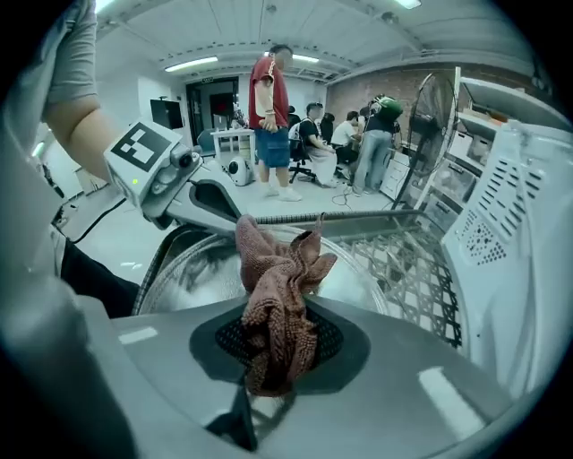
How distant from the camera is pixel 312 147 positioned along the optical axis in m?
1.715

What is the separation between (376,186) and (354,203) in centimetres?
81.0

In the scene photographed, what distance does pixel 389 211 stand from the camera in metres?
0.268

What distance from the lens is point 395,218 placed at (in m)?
0.267

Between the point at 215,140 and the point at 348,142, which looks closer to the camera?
the point at 215,140

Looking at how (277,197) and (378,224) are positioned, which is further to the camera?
(277,197)

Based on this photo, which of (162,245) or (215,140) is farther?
(215,140)

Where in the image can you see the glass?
(183, 268)

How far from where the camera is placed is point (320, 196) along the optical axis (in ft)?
5.911

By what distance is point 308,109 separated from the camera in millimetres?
1485

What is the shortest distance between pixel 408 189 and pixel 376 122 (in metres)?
1.157

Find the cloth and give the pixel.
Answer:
[277,268]

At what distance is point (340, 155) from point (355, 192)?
909mm

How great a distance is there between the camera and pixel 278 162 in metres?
1.287

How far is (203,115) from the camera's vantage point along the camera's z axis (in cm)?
400.9

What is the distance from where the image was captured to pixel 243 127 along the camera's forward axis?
2396 mm

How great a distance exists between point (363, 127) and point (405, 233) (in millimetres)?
1954

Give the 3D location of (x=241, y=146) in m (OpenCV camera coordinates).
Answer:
(-1.211, -2.218, 3.326)

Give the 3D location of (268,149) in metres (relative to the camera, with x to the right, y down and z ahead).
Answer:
(-0.159, -0.730, 1.167)
